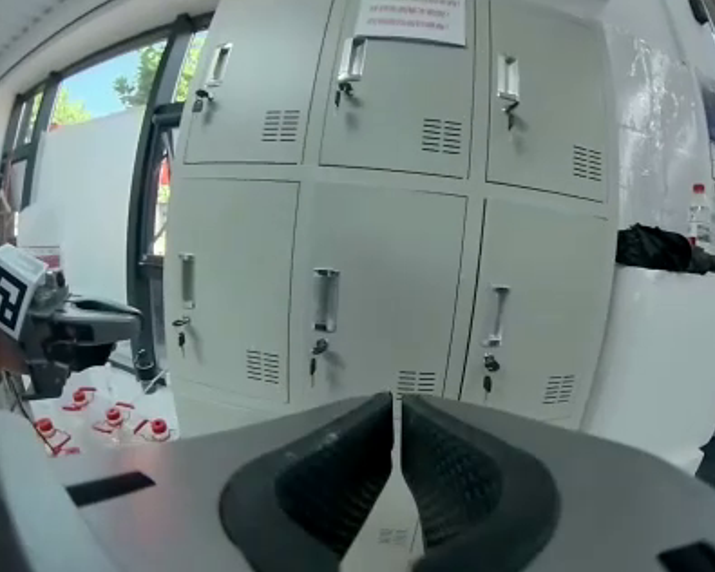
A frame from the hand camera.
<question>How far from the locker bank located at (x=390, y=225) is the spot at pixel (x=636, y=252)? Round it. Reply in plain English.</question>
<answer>The real-world distance between the spot at pixel (x=636, y=252) and the locker bank located at (x=390, y=225) is approximately 51 centimeters.</answer>
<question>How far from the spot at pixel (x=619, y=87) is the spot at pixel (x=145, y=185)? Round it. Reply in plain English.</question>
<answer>The real-world distance between the spot at pixel (x=145, y=185) and the spot at pixel (x=619, y=87) is approximately 203 centimeters.</answer>
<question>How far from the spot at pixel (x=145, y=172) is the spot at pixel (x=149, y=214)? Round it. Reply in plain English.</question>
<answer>The real-world distance between the spot at pixel (x=149, y=214) and the spot at pixel (x=145, y=172) is approximately 23 centimeters.</answer>
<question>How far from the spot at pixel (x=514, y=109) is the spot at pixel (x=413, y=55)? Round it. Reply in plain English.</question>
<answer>The real-world distance between the spot at pixel (x=413, y=55) and the spot at pixel (x=514, y=109) is approximately 22 centimeters.</answer>
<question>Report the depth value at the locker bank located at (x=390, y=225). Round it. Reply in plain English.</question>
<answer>Measured from the camera, the locker bank located at (x=390, y=225) is 46 centimeters away.</answer>
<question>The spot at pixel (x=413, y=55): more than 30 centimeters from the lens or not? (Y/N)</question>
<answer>Y</answer>
